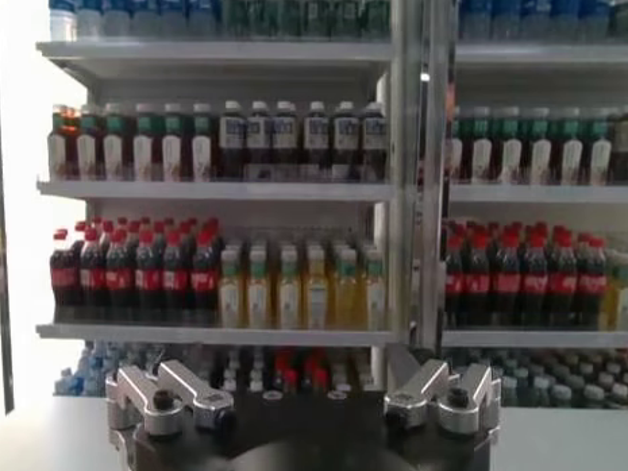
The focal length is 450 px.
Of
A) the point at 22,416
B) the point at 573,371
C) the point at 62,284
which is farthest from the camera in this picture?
the point at 573,371

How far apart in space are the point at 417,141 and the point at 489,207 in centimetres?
56.5

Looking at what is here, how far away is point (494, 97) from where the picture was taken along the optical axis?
4.619 ft

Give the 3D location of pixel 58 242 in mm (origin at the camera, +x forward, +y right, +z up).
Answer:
(1075, -654, -17)

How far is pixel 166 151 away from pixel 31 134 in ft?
2.967

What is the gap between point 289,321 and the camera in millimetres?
1113

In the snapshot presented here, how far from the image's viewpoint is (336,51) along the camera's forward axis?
1.121 metres

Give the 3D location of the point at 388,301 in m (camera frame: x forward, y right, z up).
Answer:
(1.130, 0.182, -0.166)

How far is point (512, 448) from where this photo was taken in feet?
1.700

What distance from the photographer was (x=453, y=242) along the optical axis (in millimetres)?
1142

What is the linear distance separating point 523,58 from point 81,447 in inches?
47.35

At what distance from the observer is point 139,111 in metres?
1.088

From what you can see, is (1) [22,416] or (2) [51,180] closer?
(1) [22,416]

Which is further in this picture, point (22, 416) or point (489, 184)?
point (489, 184)

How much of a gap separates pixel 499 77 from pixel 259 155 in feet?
2.350

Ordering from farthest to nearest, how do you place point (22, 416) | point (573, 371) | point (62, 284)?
1. point (573, 371)
2. point (62, 284)
3. point (22, 416)

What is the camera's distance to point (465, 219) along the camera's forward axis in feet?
4.747

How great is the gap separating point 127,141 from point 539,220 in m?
1.272

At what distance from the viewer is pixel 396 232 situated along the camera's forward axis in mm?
1138

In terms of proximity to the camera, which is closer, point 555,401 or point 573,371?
point 555,401

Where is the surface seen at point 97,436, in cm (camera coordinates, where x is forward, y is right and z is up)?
(48.7, -25.0, -23.3)

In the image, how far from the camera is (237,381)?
115.9 centimetres

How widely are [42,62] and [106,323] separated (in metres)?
1.125
